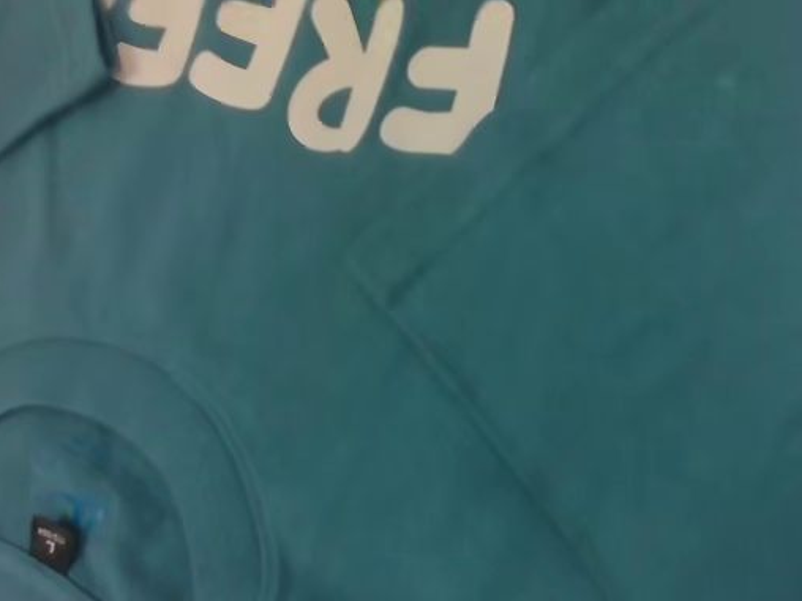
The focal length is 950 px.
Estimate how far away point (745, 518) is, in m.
0.228
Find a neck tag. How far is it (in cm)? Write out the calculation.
Position in the image: (57, 545)
Edges: (51, 568), (57, 521)
Span in the image = √((57 − 51)² + (568 − 521)²) = 47 px
Real span ≈ 1.5 cm
Depth = focal length × real span / span in the image = 950 × 1.5 / 47 = 30.3 cm
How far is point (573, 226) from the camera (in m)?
0.261
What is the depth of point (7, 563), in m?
0.309
